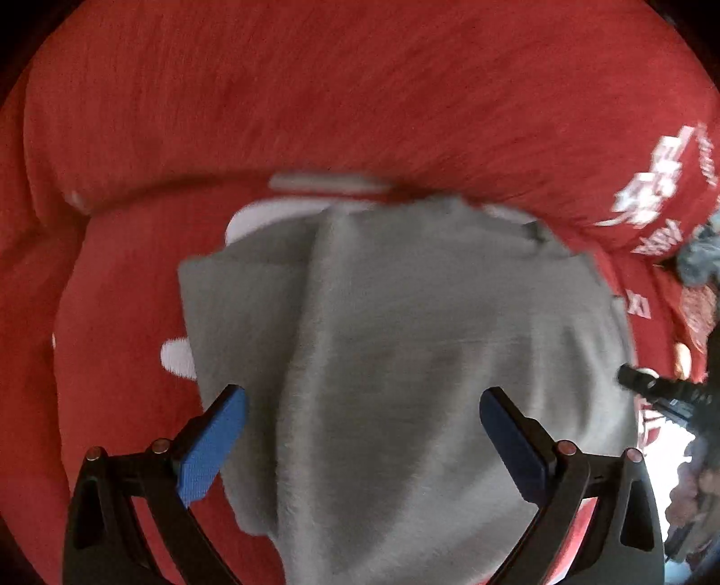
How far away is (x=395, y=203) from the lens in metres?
0.20

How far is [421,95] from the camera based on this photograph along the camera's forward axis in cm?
11.0

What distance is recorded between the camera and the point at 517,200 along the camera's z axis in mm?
215

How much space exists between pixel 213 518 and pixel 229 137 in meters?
0.21

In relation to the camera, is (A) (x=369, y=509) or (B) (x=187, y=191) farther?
(B) (x=187, y=191)

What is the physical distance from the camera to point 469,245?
194 mm

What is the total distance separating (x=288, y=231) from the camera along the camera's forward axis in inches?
6.38

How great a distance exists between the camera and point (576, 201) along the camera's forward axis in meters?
0.20

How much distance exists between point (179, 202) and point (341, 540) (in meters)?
0.23

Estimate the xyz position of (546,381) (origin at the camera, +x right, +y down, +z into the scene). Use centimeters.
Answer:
(13.0, 5.5, 16.1)

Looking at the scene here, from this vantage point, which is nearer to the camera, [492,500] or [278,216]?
[492,500]

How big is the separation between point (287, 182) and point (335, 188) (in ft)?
0.12

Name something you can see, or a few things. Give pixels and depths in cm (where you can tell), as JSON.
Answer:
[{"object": "red sofa seat cushion", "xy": [117, 315]}, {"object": "red sofa backrest", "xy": [360, 90], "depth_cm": 10.7}, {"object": "small grey garment", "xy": [405, 351], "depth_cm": 14.6}]

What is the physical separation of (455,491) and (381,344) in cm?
9.5

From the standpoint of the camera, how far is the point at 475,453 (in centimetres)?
13.1

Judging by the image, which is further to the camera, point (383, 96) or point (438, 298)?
point (438, 298)

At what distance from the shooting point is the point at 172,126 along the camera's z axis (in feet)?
0.33

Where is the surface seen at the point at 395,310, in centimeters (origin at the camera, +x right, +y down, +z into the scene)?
(1.8, 0.3, 15.4)
